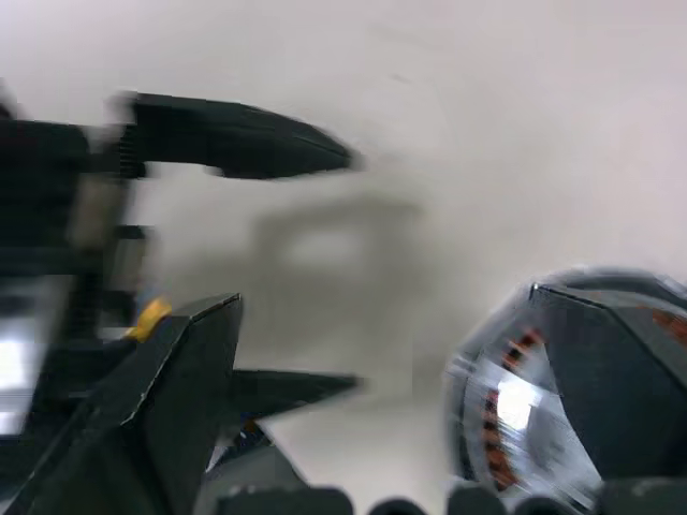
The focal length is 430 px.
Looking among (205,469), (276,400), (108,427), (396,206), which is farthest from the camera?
(396,206)

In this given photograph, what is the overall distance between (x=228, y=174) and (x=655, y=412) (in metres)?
0.14

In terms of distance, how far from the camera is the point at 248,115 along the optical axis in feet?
0.46

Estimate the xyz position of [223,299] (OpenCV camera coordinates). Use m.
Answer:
(-0.026, 0.009, 0.094)

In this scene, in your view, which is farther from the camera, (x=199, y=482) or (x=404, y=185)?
(x=404, y=185)

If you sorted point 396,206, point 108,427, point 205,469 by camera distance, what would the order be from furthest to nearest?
point 396,206 → point 205,469 → point 108,427

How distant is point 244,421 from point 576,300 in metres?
0.09

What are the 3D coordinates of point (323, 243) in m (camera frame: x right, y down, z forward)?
(-0.007, -0.007, 0.191)

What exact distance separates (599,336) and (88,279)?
0.369 ft

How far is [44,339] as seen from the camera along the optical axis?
9.2 centimetres

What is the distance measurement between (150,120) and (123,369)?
0.09m

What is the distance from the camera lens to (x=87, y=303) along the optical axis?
101mm

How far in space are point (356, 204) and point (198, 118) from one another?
0.08 metres

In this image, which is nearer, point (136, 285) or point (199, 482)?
point (199, 482)

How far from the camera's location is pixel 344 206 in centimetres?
19.2

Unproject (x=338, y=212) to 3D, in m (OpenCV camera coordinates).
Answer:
(-0.001, -0.020, 0.193)

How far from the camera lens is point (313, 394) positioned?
0.13 metres

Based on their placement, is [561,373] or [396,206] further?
[396,206]

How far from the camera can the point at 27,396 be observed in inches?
3.47

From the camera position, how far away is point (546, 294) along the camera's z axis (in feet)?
0.32

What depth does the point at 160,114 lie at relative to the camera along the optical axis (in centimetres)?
13.0

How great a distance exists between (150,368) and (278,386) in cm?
6.5

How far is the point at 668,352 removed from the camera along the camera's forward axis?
0.07 m
